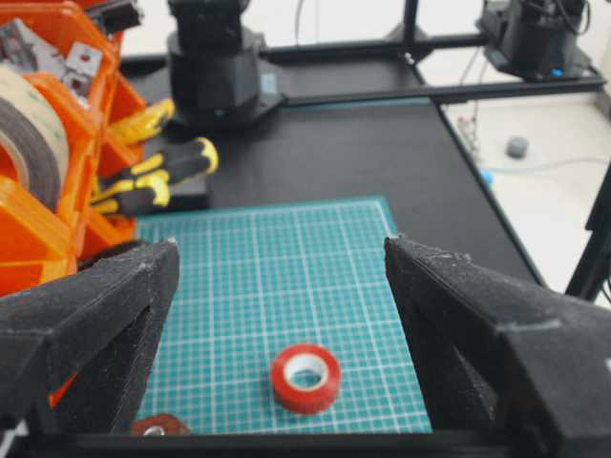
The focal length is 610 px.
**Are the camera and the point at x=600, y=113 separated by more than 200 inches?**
no

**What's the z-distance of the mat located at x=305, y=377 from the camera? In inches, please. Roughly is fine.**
21 inches

